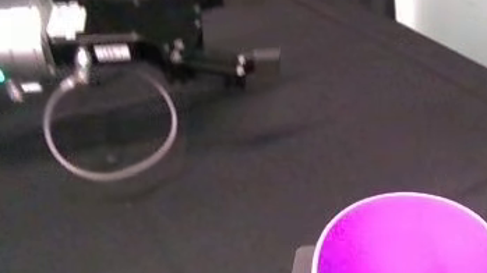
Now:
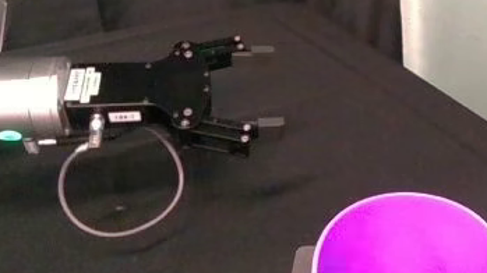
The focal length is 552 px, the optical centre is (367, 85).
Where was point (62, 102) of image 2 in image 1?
[45, 37]
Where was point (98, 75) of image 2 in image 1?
[82, 12]
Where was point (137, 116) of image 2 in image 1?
[126, 51]
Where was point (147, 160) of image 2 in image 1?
[139, 116]
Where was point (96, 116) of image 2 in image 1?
[82, 50]
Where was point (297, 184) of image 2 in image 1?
[296, 131]
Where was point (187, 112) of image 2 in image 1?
[178, 43]
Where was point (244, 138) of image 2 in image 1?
[240, 71]
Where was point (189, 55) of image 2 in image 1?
out of view
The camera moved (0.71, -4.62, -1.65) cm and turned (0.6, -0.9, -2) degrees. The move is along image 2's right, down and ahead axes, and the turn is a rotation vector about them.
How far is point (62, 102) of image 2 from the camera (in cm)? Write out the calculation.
Match in image 1: (45, 37)
Lens distortion: small
Without the rotation = (45, 37) rotated by (-0.6, 0.9, 2) degrees = (59, 32)
Shift in y = 32 − 102 = -70 px
Pixels from centre = 32 − 85 = -53 px
Depth = (focal length × move down − pixels from centre × move ahead) / shift = (552 × (-4.62) − (-53) × (-1.65)) / (-70) = (-2550.24 − 87.45) / (-70) = -2637.69 / (-70) = 37.7 cm
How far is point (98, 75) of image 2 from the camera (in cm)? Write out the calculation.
Match in image 1: (82, 12)
Lens distortion: small
Without the rotation = (82, 12) rotated by (-0.6, 0.9, 2) degrees = (96, 9)
Shift in y = 9 − 75 = -66 px
Pixels from centre = 9 − 85 = -76 px
Depth = (focal length × move down − pixels from centre × move ahead) / shift = (552 × (-4.62) − (-76) × (-1.65)) / (-66) = (-2550.24 − 125.4) / (-66) = -2675.64 / (-66) = 40.5 cm
